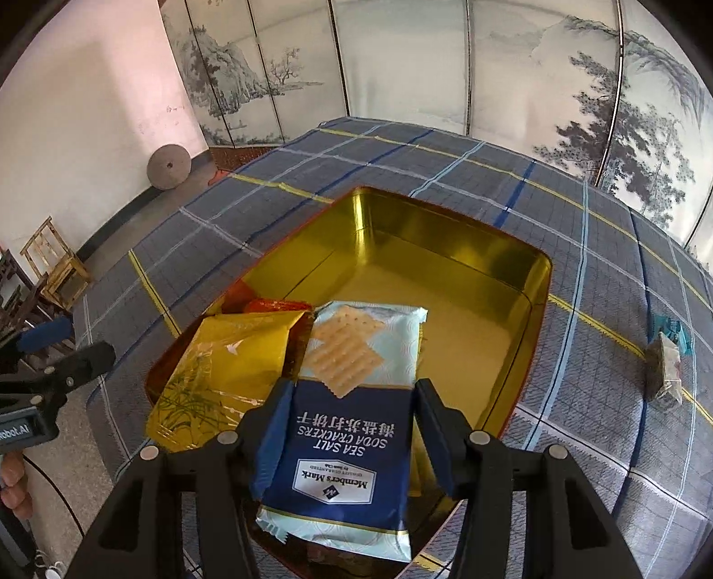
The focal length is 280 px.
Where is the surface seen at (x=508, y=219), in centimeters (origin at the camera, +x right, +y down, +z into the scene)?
(17.0, -8.1, 27.1)

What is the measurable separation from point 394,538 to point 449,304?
16.6 cm

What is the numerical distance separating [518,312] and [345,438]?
169 millimetres

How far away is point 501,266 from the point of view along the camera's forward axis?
0.197 metres

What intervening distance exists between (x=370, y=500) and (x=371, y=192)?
0.729ft

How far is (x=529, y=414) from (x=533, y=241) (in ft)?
0.599

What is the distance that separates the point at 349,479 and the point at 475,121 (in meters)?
1.061

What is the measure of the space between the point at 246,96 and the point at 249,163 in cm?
123.0

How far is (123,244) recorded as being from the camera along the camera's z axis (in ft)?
5.553

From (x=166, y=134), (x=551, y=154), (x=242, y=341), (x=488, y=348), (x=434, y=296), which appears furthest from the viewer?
(x=166, y=134)

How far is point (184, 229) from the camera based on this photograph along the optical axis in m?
0.331

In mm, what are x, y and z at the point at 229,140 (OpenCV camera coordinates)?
(-866, -1046, 1584)

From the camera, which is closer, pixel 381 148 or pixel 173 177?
pixel 381 148

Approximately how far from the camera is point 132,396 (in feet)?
0.562

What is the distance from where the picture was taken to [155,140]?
74.39 inches

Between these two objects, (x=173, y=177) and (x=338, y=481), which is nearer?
(x=338, y=481)

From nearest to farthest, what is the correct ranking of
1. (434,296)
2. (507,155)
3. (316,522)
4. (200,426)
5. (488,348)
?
(316,522)
(200,426)
(488,348)
(434,296)
(507,155)

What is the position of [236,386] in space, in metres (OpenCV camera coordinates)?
(-0.055, 0.043, 0.113)

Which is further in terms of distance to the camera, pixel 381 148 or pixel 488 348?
pixel 381 148

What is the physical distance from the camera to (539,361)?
16.4 centimetres

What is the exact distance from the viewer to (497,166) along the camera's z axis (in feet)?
1.187

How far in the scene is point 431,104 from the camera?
0.827 m

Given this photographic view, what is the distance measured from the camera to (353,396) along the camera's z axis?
106 millimetres
